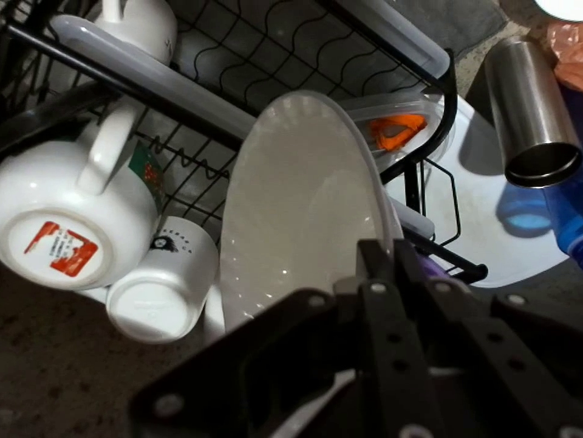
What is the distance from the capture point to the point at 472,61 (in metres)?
0.598

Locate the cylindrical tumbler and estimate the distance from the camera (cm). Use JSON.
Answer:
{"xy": [529, 109], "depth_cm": 51.3}

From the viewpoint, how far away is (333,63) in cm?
56.5

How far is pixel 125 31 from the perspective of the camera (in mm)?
446

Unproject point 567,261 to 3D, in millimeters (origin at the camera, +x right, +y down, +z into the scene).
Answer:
(458, 71, 730)

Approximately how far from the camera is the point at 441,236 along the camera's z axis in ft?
2.322

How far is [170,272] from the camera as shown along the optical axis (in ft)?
1.234

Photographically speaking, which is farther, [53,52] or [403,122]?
[403,122]

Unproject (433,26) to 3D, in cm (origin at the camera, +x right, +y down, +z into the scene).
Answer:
(18.1, -24.5, 56.3)

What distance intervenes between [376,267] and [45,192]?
0.235m

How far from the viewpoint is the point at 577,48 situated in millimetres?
519

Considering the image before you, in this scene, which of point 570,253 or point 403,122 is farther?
point 403,122

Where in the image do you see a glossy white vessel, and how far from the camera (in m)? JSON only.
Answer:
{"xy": [64, 195], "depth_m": 0.289}

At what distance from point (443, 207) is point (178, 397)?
619 mm

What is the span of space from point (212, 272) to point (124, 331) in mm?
94

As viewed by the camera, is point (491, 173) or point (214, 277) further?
point (491, 173)

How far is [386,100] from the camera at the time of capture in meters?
0.591

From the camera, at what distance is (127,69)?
0.317 meters

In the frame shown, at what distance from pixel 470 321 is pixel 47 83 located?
1.045ft
